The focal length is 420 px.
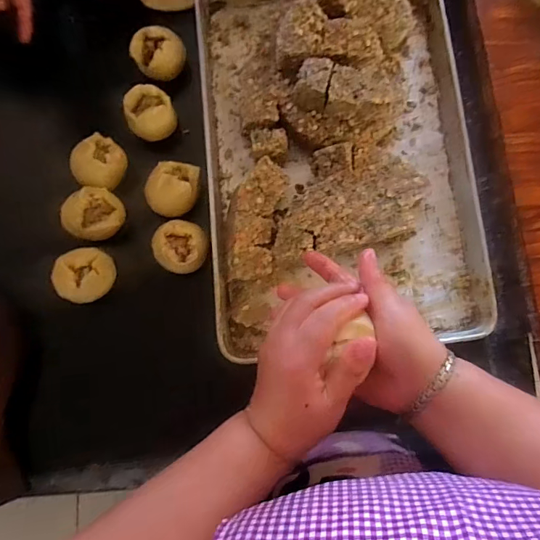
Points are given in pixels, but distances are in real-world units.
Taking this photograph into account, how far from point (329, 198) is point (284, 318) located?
1.054 ft

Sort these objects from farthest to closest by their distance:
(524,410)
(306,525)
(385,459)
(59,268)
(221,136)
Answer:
(221,136) > (59,268) > (385,459) > (524,410) > (306,525)

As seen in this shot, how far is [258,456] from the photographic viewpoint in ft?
1.036

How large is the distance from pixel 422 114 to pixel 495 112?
4.62 inches

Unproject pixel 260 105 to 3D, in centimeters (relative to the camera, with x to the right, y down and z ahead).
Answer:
(-1.2, -24.9, 63.3)

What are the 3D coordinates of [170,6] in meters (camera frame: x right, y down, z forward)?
(-0.168, -0.452, 0.729)

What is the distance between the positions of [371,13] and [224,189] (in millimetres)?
342

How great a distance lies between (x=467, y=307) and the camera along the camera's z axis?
24.52 inches

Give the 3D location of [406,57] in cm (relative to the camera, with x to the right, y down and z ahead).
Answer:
(24.0, -37.0, 70.9)

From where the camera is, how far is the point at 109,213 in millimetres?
613

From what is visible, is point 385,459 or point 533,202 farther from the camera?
point 533,202

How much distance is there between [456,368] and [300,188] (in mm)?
421

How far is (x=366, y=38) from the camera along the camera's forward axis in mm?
593

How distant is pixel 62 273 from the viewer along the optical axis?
1.906 feet

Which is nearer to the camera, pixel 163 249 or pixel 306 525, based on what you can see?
pixel 306 525

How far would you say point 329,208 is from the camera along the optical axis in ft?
1.969

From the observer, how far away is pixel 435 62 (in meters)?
0.710

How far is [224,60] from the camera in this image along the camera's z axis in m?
0.697

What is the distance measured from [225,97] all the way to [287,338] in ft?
1.657

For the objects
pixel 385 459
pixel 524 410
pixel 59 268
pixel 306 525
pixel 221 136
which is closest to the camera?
pixel 306 525

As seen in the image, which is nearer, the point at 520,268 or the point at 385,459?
the point at 385,459

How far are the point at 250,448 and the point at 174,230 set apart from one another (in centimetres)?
35.2

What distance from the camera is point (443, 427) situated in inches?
11.99
